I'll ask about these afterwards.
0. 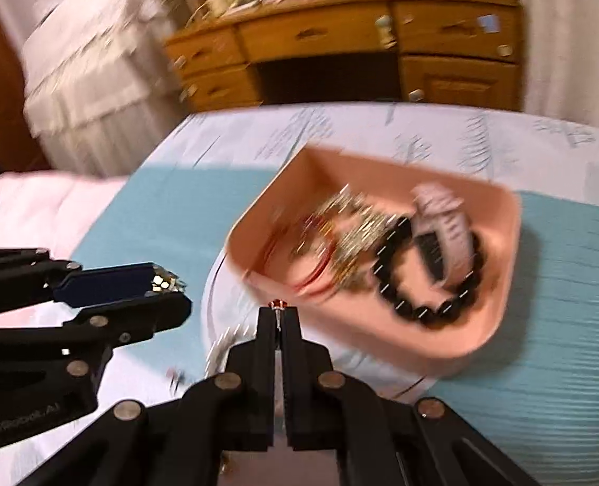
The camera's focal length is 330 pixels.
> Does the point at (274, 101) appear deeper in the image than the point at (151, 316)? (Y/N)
Y
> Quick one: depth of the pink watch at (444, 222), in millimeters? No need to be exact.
170
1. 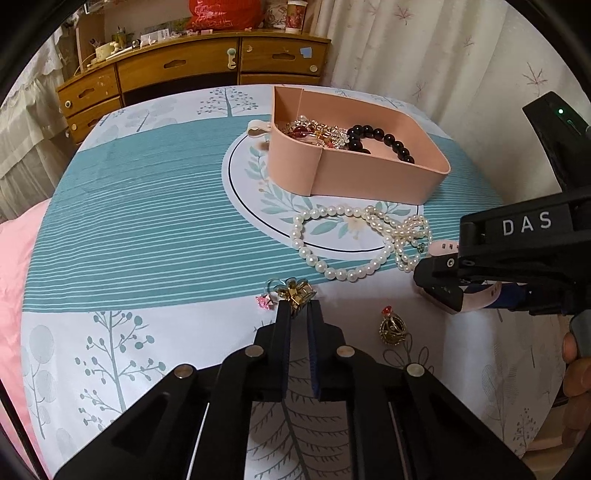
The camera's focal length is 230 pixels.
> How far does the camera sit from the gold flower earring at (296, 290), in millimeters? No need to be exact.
129
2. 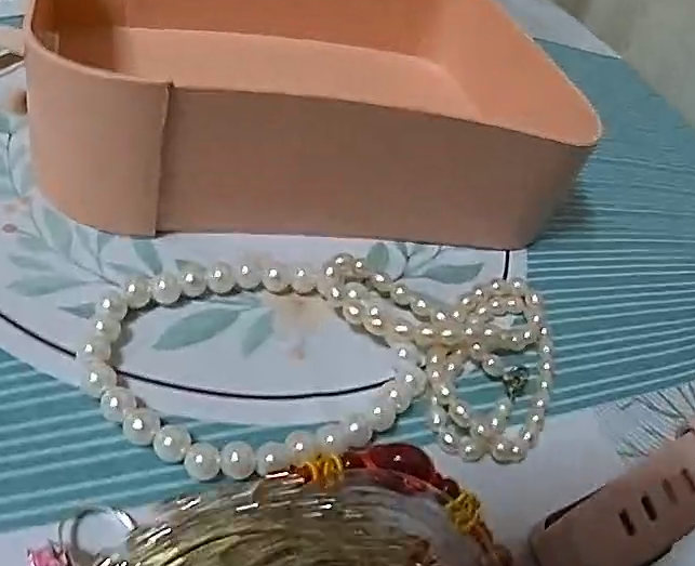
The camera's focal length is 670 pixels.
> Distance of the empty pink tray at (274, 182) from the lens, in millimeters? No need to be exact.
174
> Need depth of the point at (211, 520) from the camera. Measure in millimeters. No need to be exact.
103
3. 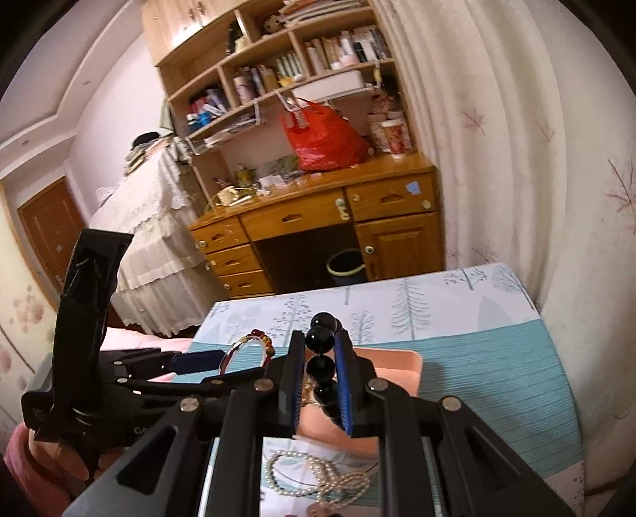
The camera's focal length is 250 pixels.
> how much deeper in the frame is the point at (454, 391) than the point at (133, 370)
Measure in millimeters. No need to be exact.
106
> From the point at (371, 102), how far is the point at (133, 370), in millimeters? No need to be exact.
1387
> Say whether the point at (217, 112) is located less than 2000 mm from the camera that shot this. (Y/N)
Y
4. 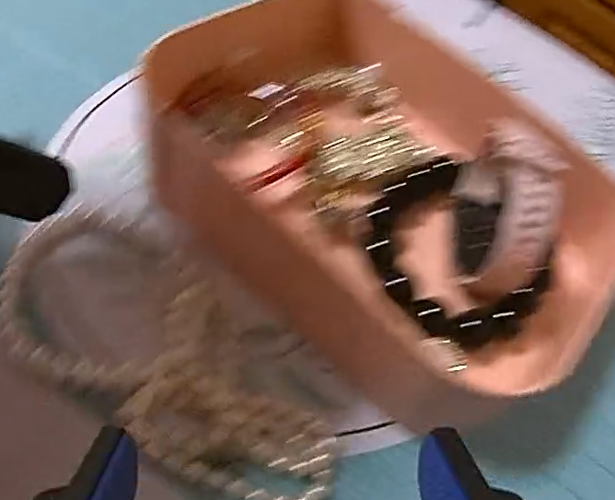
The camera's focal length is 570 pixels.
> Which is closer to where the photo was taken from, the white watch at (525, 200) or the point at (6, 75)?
white watch at (525, 200)
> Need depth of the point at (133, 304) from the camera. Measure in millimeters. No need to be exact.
183
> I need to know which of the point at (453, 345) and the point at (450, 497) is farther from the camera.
point at (453, 345)
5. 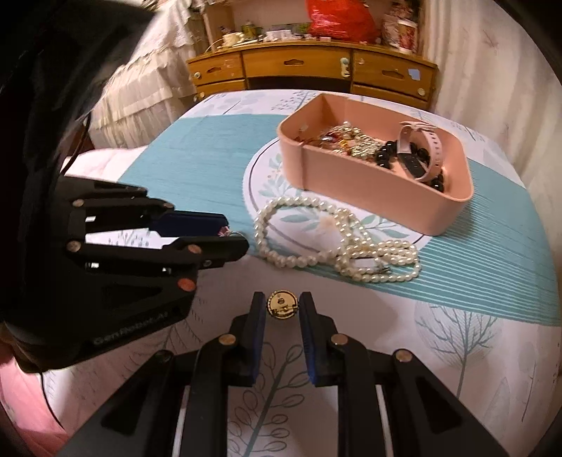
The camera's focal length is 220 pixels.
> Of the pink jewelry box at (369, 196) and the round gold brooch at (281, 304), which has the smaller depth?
round gold brooch
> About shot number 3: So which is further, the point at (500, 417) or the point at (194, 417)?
point at (500, 417)
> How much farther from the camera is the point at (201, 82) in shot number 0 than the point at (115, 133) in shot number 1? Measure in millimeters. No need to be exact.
843
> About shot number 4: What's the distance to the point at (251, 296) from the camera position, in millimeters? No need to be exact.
194
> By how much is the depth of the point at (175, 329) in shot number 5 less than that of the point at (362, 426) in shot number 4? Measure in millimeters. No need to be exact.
42
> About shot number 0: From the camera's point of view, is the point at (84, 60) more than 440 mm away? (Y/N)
Y
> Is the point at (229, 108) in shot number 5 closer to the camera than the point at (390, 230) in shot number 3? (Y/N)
Y
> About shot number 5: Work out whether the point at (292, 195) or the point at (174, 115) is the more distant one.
point at (174, 115)
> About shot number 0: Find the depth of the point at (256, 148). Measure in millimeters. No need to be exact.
371
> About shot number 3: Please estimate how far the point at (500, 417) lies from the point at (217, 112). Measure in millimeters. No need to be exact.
1541
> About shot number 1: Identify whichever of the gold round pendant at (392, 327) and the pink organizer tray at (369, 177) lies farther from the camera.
pink organizer tray
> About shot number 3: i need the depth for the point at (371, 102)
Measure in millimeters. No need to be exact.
1027
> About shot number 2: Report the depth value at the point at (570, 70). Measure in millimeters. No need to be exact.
368
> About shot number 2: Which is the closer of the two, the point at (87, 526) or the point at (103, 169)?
point at (87, 526)
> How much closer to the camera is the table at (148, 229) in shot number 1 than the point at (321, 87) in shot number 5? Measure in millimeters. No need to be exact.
591
